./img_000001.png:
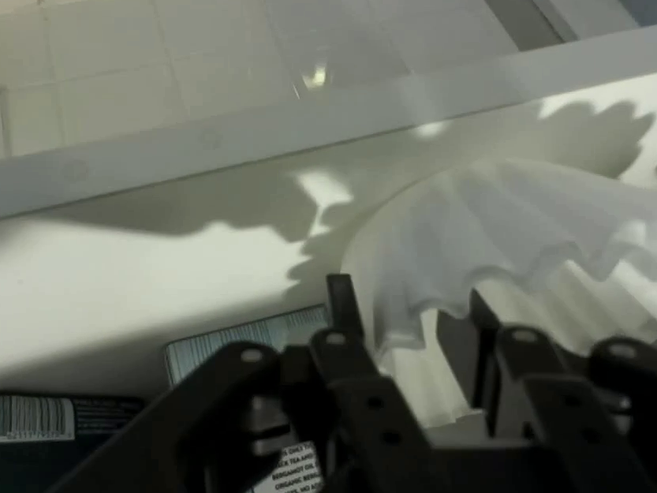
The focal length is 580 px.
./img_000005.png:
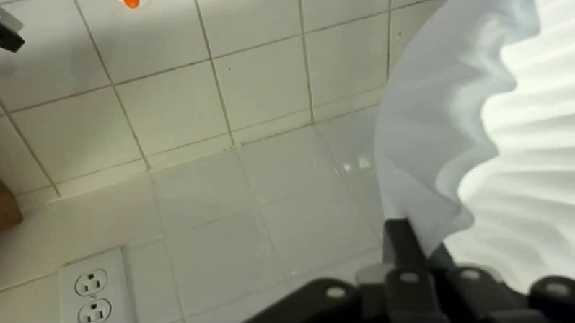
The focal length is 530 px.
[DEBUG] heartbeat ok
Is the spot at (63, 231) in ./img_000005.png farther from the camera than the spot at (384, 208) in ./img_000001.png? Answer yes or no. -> Yes
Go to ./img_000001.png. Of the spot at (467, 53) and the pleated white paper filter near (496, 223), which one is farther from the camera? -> spot at (467, 53)
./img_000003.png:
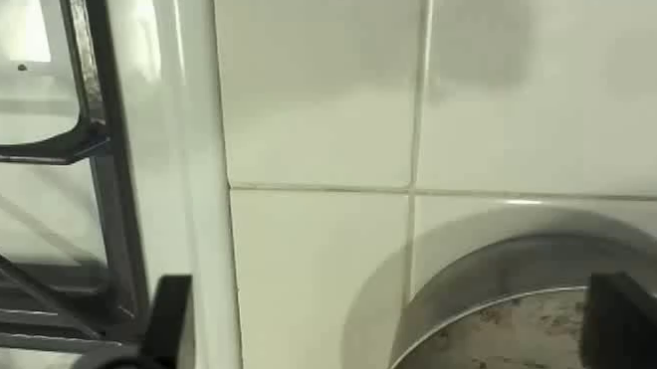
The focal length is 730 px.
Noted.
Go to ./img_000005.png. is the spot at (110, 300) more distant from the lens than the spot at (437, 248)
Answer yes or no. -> Yes
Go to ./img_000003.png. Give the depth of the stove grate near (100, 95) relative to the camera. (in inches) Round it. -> 12
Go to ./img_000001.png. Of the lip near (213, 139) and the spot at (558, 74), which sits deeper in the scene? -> spot at (558, 74)
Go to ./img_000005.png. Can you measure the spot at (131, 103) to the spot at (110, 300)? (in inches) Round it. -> 9
